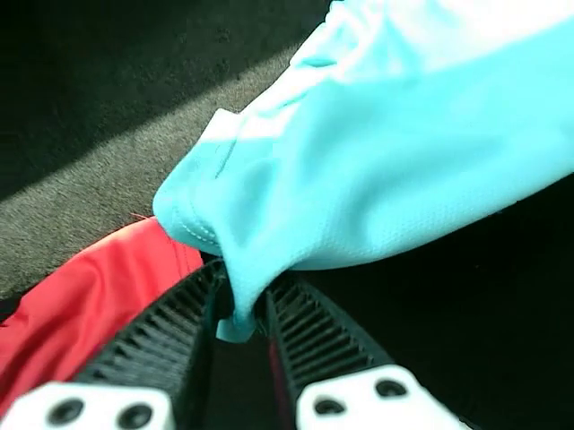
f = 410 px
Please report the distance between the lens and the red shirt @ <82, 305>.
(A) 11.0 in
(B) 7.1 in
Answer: (A)
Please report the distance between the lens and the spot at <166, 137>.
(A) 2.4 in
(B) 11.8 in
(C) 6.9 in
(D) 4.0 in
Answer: (B)
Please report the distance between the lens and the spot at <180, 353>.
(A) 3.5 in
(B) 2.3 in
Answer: (A)
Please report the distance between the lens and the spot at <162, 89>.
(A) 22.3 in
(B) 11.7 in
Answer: (B)
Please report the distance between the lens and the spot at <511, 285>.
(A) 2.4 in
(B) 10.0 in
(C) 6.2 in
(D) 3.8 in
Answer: (B)
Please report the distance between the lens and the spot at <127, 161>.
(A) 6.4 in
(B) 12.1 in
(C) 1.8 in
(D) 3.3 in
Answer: (B)
